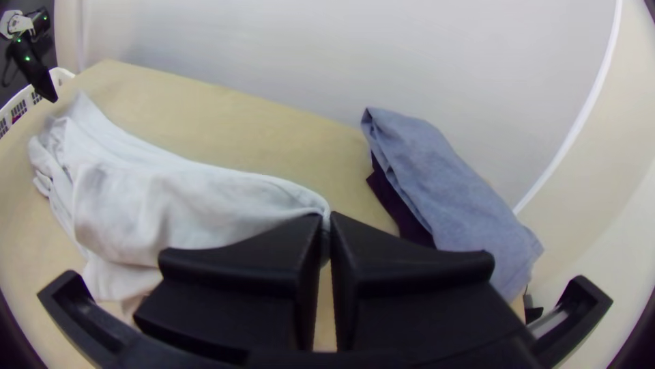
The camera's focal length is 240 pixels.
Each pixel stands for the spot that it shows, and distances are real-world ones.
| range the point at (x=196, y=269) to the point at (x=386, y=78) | 49.3 cm |
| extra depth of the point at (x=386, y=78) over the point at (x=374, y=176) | 13.5 cm |
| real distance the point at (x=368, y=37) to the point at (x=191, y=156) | 38.9 cm |
